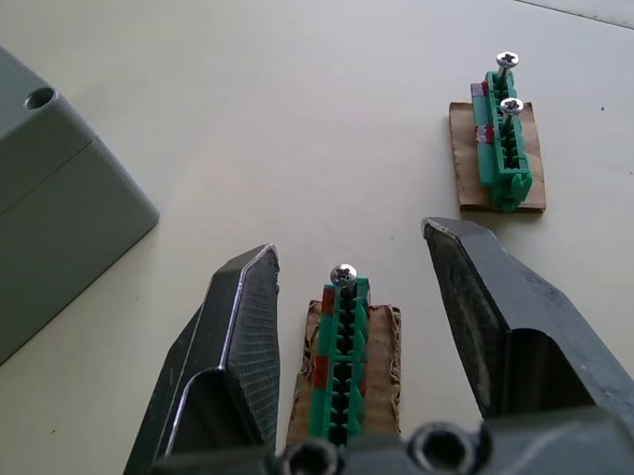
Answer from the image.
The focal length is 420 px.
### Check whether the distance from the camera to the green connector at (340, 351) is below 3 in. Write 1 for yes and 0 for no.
0

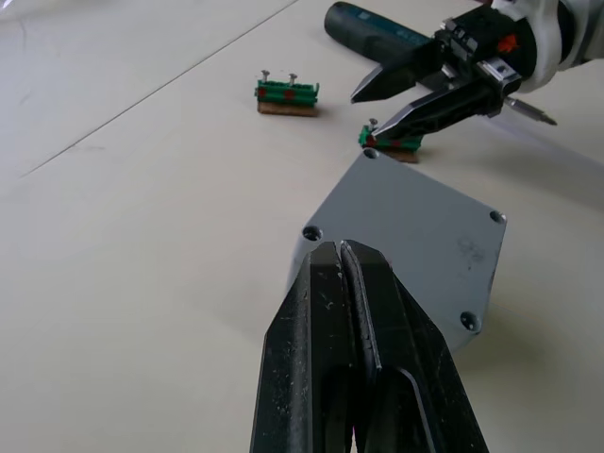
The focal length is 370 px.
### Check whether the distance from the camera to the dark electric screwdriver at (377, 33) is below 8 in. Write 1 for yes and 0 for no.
0

